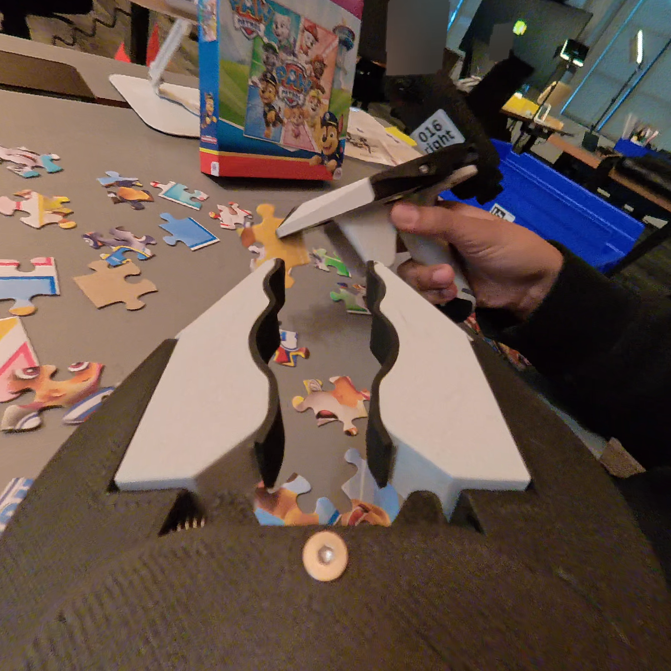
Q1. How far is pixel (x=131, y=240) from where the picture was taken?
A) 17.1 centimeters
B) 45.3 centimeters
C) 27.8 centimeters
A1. C

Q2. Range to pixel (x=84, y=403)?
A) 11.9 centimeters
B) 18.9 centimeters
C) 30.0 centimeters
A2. B

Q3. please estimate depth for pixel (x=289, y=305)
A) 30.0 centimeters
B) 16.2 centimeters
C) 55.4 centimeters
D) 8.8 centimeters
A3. A

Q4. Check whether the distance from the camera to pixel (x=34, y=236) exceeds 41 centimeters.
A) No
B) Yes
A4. A

